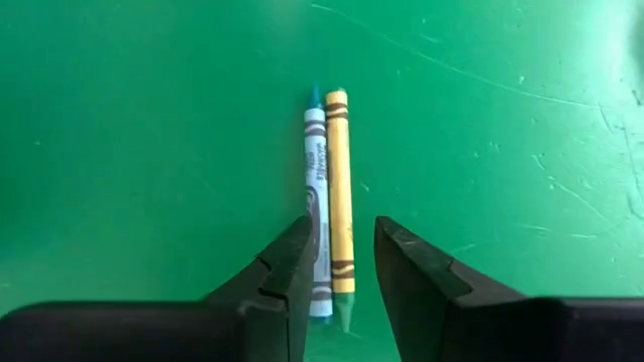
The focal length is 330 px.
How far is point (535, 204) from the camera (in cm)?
13.4
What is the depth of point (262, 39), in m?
0.141
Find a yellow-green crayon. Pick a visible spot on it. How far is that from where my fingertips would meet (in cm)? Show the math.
Where the fingertips would meet: at (352, 235), depth ≈ 10.9 cm
Yellow-green crayon: at (343, 266), depth ≈ 11.7 cm
Forward = object depth - fingertip depth = 11.7 - 10.9 = 0.8 cm
Right of the fingertips ≈ -0.2 cm
Down from the fingertips ≈ 1.3 cm
Total distance = sqrt(forward^2 + right^2 + down^2) = sqrt(0.8^2 + (-0.2)^2 + 1.3^2) = 1.5 cm
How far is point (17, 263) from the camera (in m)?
0.118
